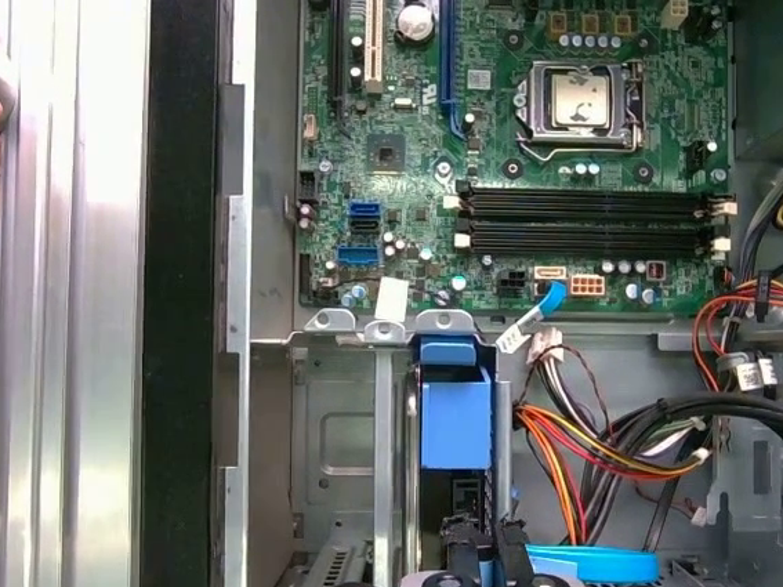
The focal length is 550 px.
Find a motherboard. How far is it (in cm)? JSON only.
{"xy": [500, 148], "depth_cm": 31.2}
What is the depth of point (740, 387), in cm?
28.3
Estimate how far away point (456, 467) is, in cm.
16.6
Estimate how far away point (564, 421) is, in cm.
25.7
